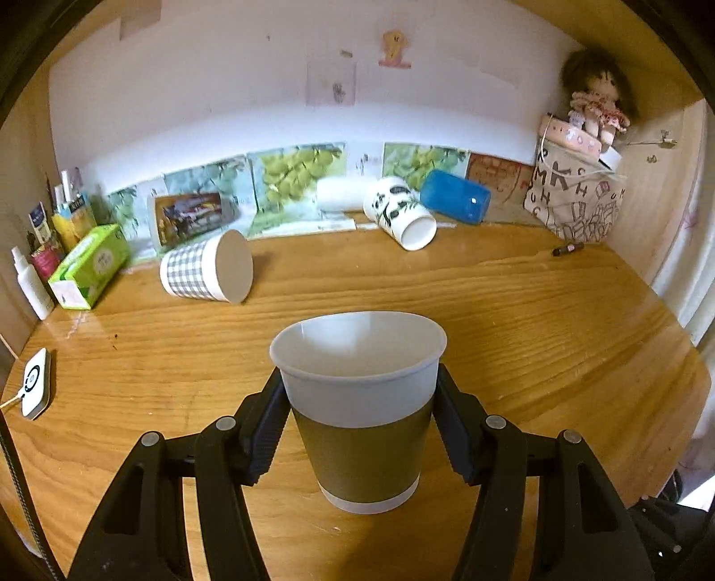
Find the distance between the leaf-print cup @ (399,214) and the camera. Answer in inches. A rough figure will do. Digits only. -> 12
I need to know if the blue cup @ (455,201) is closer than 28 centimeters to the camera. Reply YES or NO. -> NO
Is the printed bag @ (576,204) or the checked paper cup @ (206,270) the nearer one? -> checked paper cup
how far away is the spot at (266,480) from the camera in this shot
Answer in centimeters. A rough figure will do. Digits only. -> 14
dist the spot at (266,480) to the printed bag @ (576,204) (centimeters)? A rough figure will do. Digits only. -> 56
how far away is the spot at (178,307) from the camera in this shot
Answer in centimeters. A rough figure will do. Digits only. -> 25
